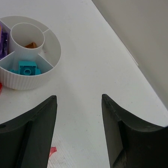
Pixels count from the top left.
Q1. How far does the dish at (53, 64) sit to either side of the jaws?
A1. left by 6.1 cm

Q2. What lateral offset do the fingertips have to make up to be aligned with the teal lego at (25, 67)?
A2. left by 10.6 cm

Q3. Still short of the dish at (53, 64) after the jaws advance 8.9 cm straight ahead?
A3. yes

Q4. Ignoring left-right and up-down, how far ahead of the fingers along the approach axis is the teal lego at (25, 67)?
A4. about 11.5 cm

